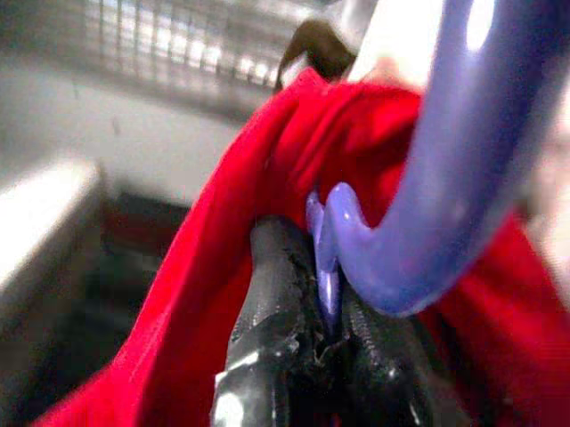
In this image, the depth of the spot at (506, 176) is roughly 7 cm.
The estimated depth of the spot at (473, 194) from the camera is 7 cm.
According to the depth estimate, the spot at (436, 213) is 7 cm from the camera.
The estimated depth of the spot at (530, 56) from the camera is 6 cm.
